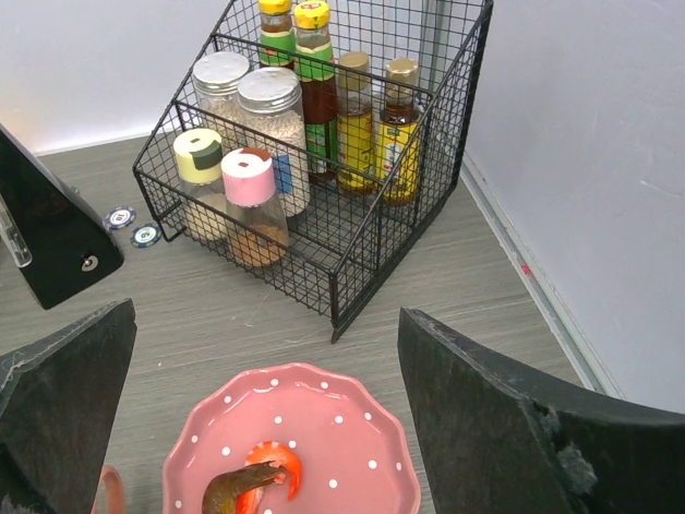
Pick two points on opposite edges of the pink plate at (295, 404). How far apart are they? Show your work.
Physical span ≈ 18.6 cm
Edges: (176, 443), (406, 443)
Apparent span = 406 - 176 = 230 px
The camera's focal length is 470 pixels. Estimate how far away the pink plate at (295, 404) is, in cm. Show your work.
Depth = focal length × physical span / apparent span = 470 × 18.6 / 230 = 38.0 cm
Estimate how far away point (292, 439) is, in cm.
39.3
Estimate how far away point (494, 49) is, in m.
0.547
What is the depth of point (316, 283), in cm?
50.4
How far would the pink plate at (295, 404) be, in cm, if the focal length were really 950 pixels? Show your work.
Depth = focal length × physical span / apparent span = 950 × 18.6 / 230 = 76.8 cm
